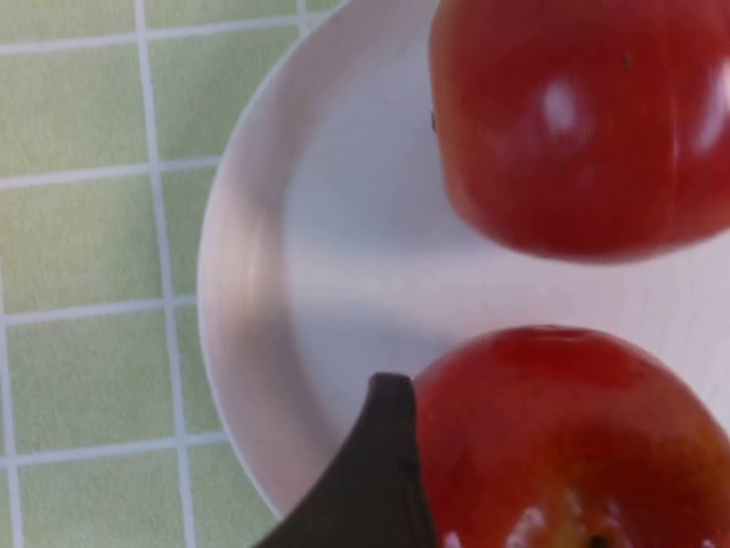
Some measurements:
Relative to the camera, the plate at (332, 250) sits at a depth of 203 millimetres.
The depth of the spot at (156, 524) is 198 millimetres.
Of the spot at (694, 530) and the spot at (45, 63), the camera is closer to the spot at (694, 530).
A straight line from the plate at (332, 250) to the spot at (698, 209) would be 100 millimetres long.
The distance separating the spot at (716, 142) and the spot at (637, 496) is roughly 66 millimetres.
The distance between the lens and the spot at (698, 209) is 137 millimetres.
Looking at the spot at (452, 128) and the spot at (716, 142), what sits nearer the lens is the spot at (716, 142).
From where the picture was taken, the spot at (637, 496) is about 120 millimetres away.
